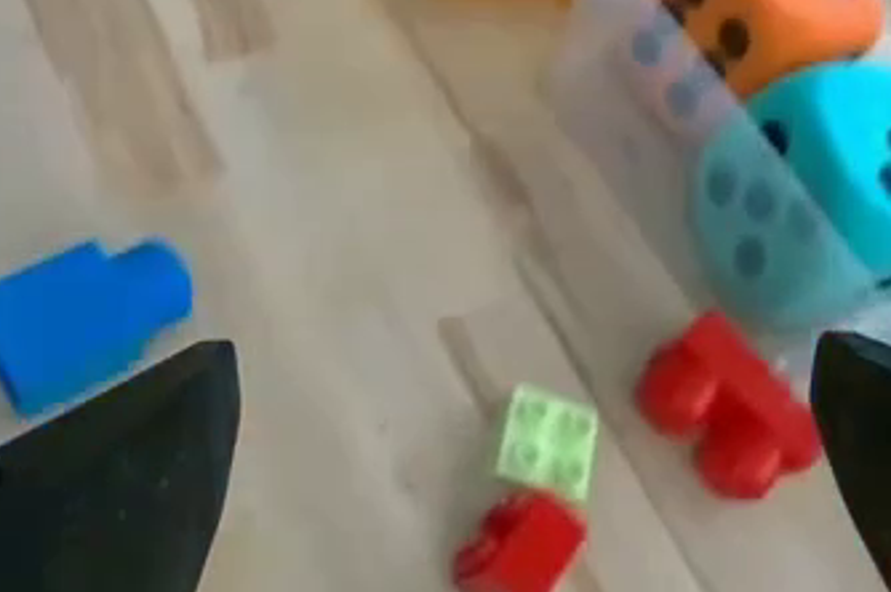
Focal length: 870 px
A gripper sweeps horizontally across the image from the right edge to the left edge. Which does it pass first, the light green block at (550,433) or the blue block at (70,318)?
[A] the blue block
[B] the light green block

B

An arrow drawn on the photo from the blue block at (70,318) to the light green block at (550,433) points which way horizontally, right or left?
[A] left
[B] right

B

